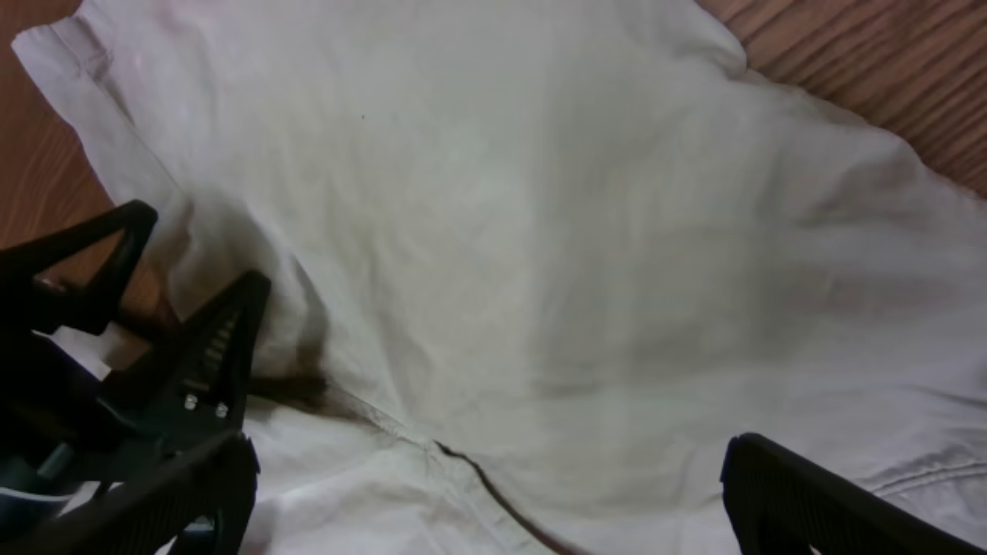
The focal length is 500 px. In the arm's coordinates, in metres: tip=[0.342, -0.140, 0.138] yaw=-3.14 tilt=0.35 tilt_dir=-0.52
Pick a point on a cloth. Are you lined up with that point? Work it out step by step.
Cloth: pixel (614, 261)
Going straight down, the gripper lands at: (586, 272)
Gap right in the picture ≈ 0.012 m
Gap up in the picture ≈ 0.007 m
Picture right, in the arm's axes = (cos(yaw), sin(yaw)) = (cos(-3.14), sin(-3.14)) = (-1.000, -0.002)
Picture up, in the arm's axes = (-sin(yaw), cos(yaw)) = (0.002, -1.000)
Move = gap right × picture right + gap up × picture up = 0.012 × (-1.000, -0.002) + 0.007 × (0.002, -1.000) = (-0.012, -0.007) m
Goal = tip + move = (0.342, -0.140) + (-0.012, -0.007) = (0.330, -0.147) m
Distance to move = √((-0.012)² + (-0.007)²) = 0.014 m
Lined up (within 0.02 m)? 0.014 < 0.02, so yes
